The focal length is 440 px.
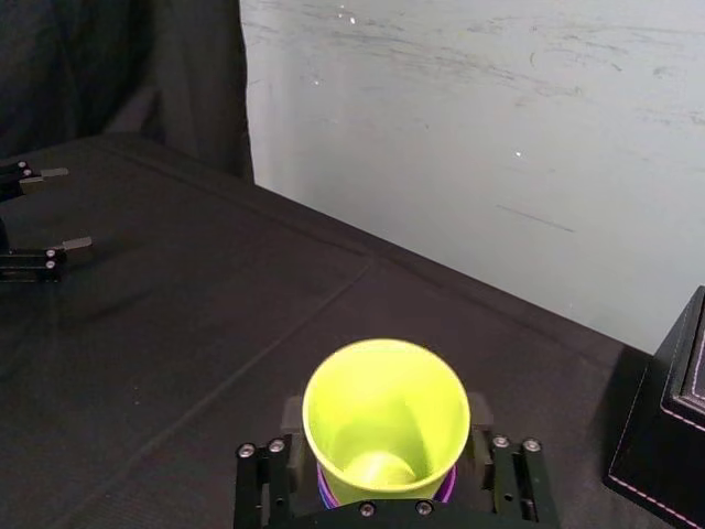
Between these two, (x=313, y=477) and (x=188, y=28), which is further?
(x=188, y=28)

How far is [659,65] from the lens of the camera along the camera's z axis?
480mm

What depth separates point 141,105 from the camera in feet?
2.555

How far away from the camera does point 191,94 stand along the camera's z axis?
2.614ft

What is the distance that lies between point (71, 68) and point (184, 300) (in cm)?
50.6

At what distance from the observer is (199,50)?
2.469ft

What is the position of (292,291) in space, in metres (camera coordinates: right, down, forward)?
(-0.064, 0.020, 0.435)

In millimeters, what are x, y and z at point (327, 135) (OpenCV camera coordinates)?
(-57, -267, 848)

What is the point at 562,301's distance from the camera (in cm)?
68.9

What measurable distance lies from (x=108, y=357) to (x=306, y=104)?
2.099 feet

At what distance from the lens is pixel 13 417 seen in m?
0.314

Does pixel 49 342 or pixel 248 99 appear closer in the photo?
pixel 49 342

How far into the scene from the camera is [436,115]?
680mm

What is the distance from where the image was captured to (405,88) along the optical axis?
27.34 inches

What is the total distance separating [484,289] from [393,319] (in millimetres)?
106

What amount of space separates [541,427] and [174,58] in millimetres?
803

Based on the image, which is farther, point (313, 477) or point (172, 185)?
point (172, 185)

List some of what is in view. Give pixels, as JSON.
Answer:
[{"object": "yellow-green cup", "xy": [386, 424]}]
